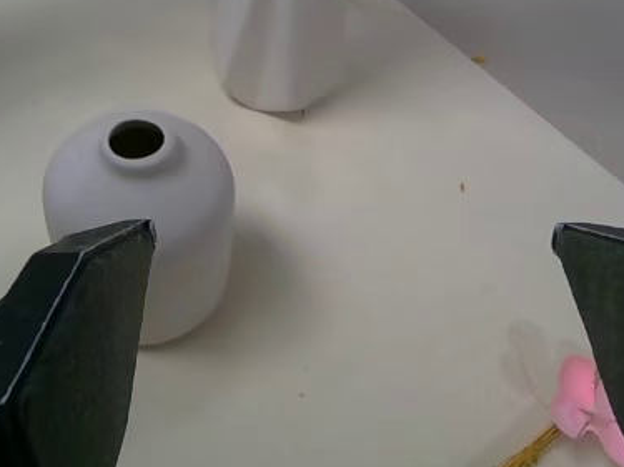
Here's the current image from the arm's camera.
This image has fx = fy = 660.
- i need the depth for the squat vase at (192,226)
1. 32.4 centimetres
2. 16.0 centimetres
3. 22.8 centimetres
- 3.
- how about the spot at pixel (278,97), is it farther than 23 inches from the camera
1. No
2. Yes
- 1.
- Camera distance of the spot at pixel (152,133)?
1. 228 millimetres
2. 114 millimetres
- 1.
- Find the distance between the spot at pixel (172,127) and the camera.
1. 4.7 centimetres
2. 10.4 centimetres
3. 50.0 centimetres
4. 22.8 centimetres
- 4.
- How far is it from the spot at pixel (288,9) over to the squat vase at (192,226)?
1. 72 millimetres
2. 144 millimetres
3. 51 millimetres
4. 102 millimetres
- 2.
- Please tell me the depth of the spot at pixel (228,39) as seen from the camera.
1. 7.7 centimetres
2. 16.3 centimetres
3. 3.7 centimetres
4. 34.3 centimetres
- 4.
